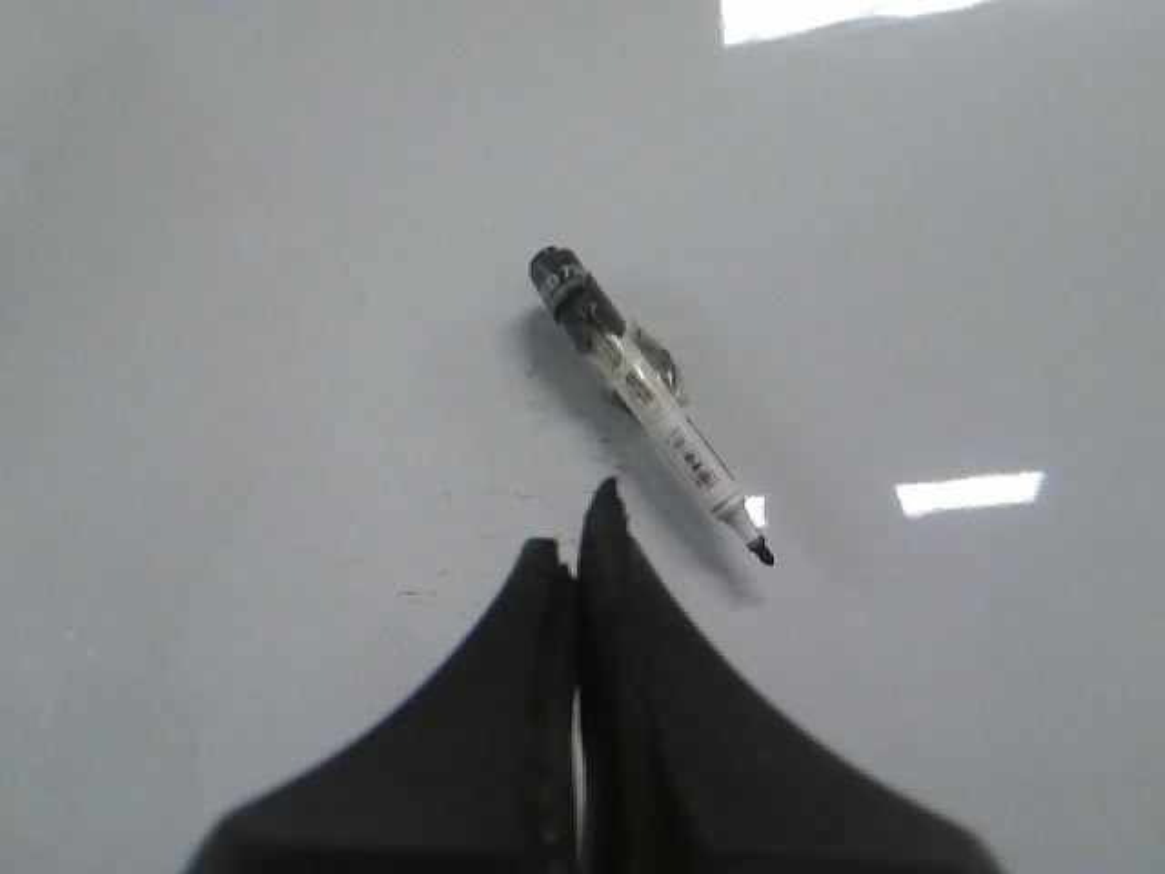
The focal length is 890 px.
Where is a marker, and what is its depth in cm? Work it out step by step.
Location: (652, 405)
Endpoints: (538, 251), (763, 523)
Size in pixels = √((763 − 538)² + (523 − 251)²) = 353 px
Physical size ≈ 13.1 cm
Distance from the camera = focal length × physical size ÷ size in pixels = 890 × 13.1 ÷ 353 = 33.0 cm
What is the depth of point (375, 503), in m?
0.346
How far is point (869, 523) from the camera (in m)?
0.325
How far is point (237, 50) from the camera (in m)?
0.395
